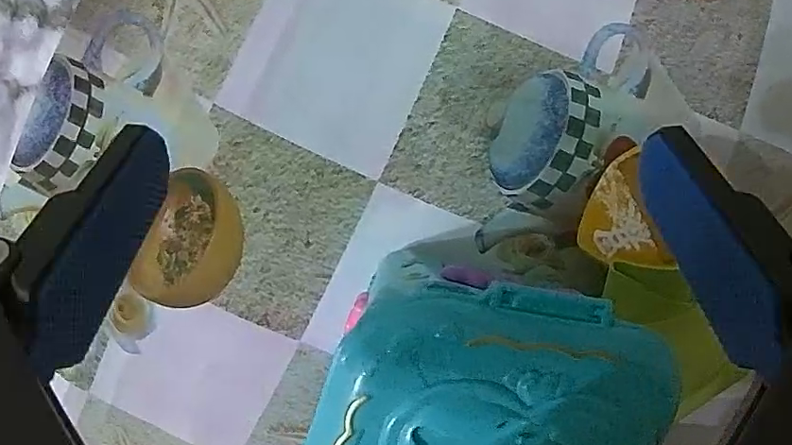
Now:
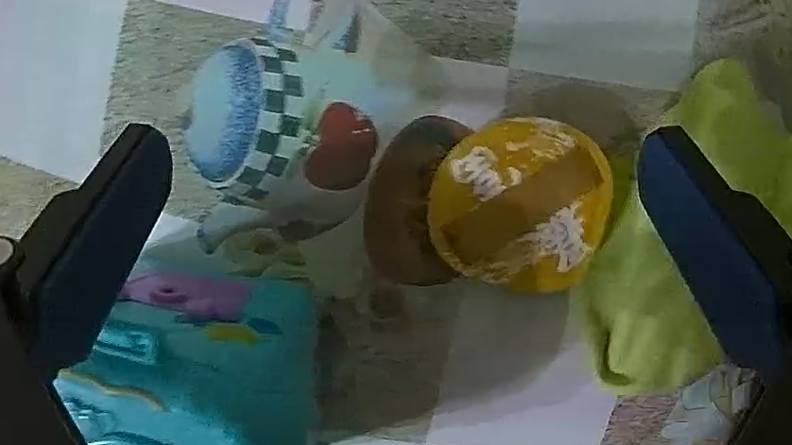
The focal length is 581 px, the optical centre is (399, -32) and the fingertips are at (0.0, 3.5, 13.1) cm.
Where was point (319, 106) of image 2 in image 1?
[609, 137]
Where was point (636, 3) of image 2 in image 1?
out of view
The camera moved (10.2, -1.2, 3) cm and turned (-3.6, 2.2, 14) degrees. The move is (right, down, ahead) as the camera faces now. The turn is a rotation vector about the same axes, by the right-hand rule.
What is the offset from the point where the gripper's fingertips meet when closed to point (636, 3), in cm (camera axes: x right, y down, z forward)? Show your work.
Same point in image 1: out of view, so can't triangulate
Estimated depth ≈ 17.3 cm
Right of the camera ≈ 7.5 cm
Down from the camera ≈ 1.1 cm
Offset = (right, down, depth) − fingertips = (7.5, 1.1, 17.3) − (0.0, 3.5, 13.1) = (7.5, -2.4, 4.2) cm
Is that point where the fingertips would close? no
